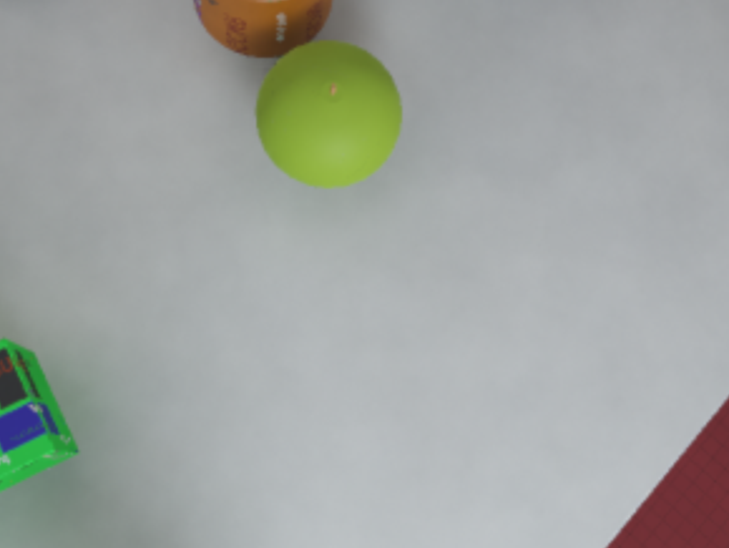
In camera coordinates, the point at (114, 277) has a depth of 0.627m.
The depth of the point at (398, 16) is 0.669m.
The distance from the camera to the point at (300, 28) is 0.624m.
The point at (300, 28) and the point at (325, 104) sit about 0.071m from each other.
